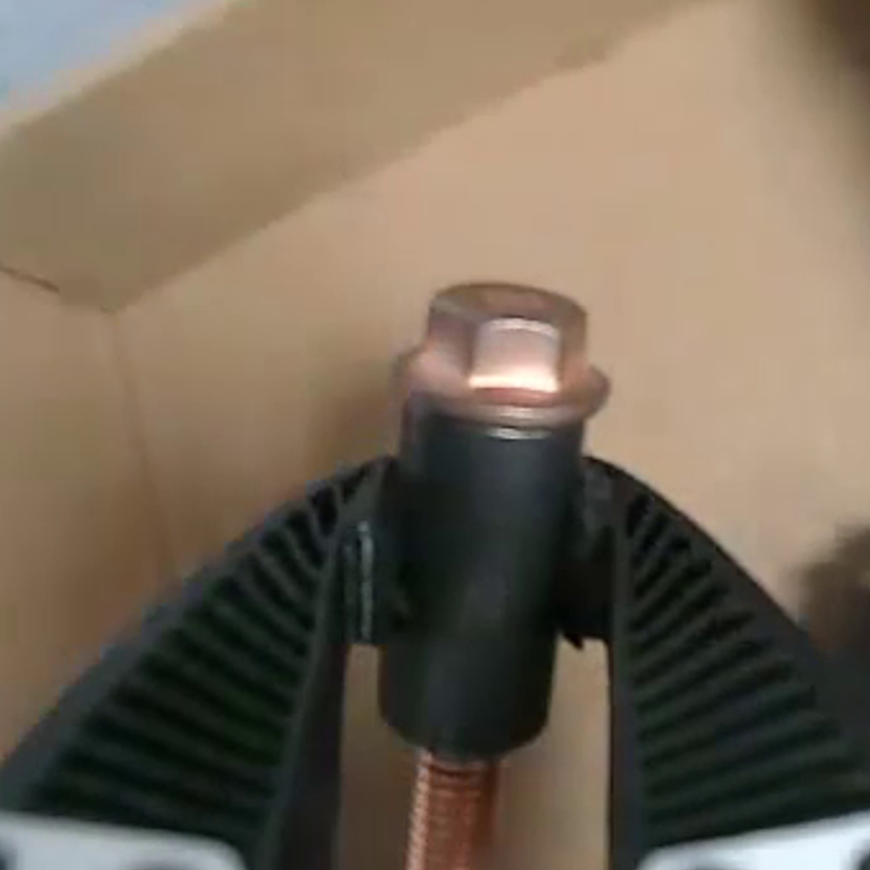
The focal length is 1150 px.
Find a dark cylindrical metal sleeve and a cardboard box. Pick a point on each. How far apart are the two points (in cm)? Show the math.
Dark cylindrical metal sleeve: at (478, 494), depth ~ 11.4 cm
Cardboard box: at (799, 57), depth ~ 17.7 cm
Offset across the image ~ 7.2 cm
Depth offset = 17.7 - 11.4 = 6.3 cm
Total distance = sqrt(offset across the image**2 + depth offset**2) = sqrt(7.2**2 + 6.3**2) = 9.6 cm
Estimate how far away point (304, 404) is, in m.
0.190
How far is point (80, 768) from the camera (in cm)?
8.1
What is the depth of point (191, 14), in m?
0.155
